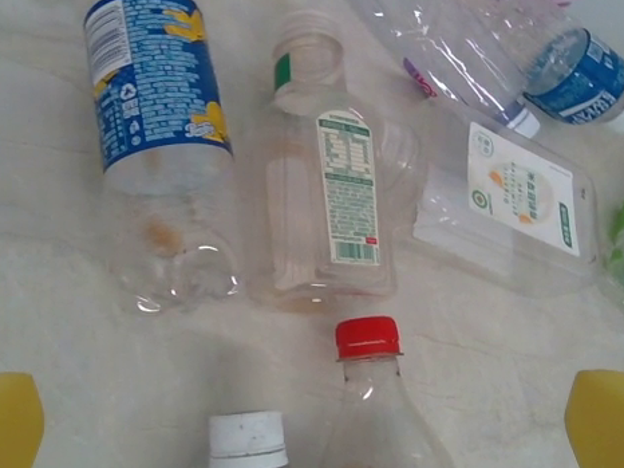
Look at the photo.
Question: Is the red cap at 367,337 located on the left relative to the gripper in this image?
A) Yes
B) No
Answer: B)

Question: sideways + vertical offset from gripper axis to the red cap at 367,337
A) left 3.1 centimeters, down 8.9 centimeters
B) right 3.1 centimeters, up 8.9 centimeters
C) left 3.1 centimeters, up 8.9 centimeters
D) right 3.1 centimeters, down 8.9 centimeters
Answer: D)

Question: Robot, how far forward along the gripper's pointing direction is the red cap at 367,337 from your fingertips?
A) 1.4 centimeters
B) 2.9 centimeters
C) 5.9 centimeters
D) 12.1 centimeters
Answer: D)

